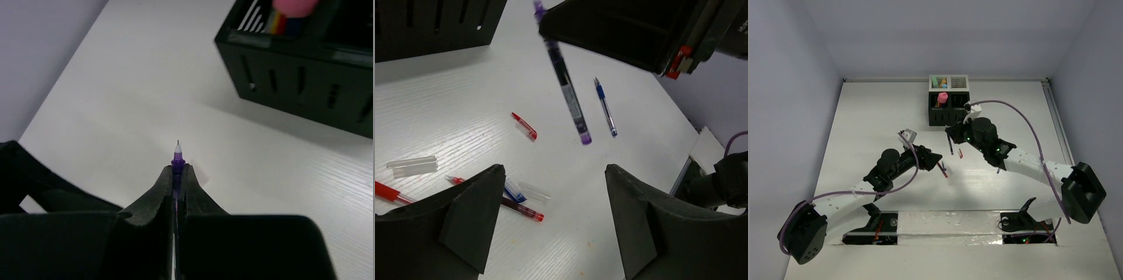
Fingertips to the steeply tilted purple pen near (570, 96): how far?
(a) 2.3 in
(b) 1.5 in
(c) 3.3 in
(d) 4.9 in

(a) 2.3 in

